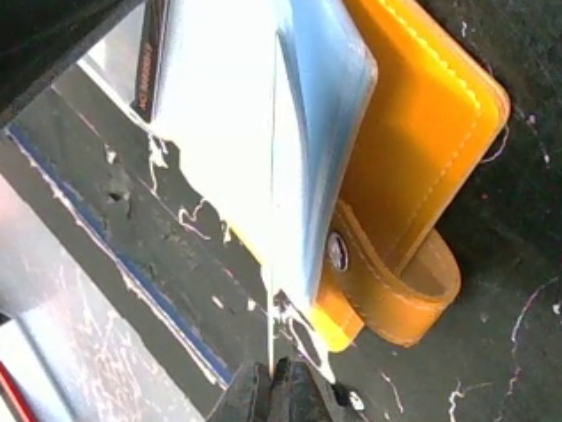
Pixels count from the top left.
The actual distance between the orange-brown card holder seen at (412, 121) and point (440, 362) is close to 6.9 centimeters.
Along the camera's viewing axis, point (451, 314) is 17.8 centimeters out.
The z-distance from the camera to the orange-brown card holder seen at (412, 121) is 15.0 centimeters.
